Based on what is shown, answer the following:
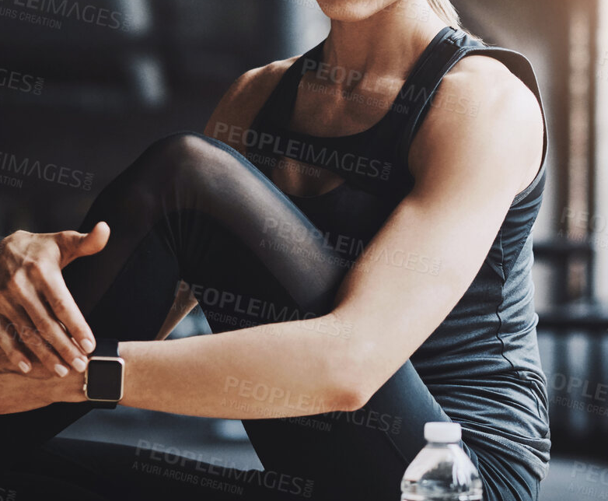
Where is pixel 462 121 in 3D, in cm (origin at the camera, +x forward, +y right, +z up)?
(134, 18, 15)

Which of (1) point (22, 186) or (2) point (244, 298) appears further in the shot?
(1) point (22, 186)

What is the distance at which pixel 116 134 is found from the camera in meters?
11.6

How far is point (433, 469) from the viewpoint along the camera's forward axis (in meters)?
1.31

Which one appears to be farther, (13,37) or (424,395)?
(13,37)

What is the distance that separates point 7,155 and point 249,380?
1113 centimetres

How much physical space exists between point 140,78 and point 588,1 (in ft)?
17.6

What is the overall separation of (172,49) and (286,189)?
28.8 feet

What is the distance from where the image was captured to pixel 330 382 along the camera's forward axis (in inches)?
47.1

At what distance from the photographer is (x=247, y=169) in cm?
129

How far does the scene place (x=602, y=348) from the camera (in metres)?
6.21

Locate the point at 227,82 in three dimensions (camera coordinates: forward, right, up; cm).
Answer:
(1110, -73, 161)

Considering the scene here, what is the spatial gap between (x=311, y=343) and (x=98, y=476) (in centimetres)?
49

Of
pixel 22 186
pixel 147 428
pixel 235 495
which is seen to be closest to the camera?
pixel 235 495

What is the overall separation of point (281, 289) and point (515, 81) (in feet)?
1.28

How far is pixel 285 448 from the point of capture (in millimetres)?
1355

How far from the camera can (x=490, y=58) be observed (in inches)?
56.0

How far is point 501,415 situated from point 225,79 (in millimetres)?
9817

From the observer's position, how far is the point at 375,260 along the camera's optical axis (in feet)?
4.11

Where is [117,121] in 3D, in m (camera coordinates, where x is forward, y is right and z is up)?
(11.65, -1.88, 1.30)

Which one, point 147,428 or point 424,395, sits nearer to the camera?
point 424,395

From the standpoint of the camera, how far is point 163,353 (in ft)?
3.98

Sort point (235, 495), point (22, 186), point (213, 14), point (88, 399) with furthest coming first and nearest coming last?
1. point (22, 186)
2. point (213, 14)
3. point (235, 495)
4. point (88, 399)
